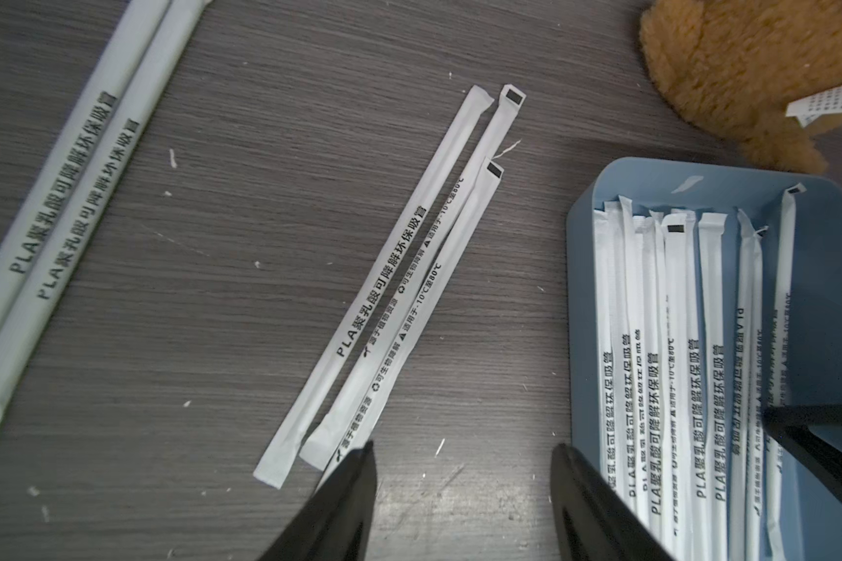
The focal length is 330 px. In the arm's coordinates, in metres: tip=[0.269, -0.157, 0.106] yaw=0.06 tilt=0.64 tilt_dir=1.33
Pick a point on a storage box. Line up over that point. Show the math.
Storage box: at (832, 551)
Spot straight below the gripper: (421, 402)
Offset right in the image ≈ 0.248 m
Offset up in the image ≈ -0.090 m
Image right, in the arm's axes = (cos(yaw), sin(yaw)) = (cos(0.06), sin(0.06)) = (0.998, 0.060)
Image up, in the arm's axes = (-sin(yaw), cos(yaw)) = (-0.060, 0.998)
Move = offset right × image right + offset up × image up = 0.248 × (0.998, 0.060) + (-0.090) × (-0.060, 0.998) = (0.253, -0.075) m
Target = tip + move = (0.269, -0.157) + (0.253, -0.075) = (0.522, -0.232) m
Length of the move = √(0.253² + (-0.075)²) = 0.264 m
Lined up to begin with (within 0.02 m)? 0.264 ≥ 0.02, so no
